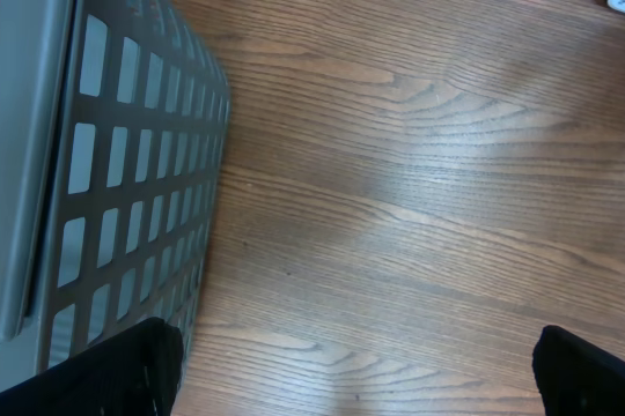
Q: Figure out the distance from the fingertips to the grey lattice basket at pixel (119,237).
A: 13.4 cm
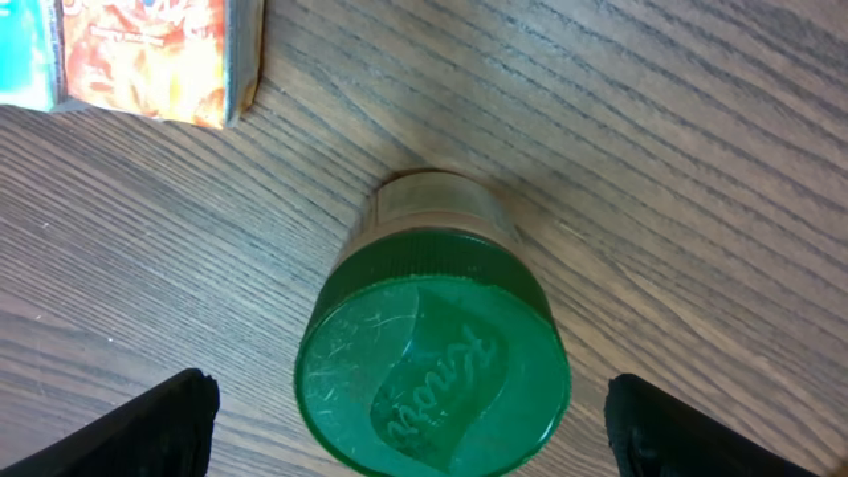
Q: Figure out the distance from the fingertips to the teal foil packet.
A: 14.7 cm
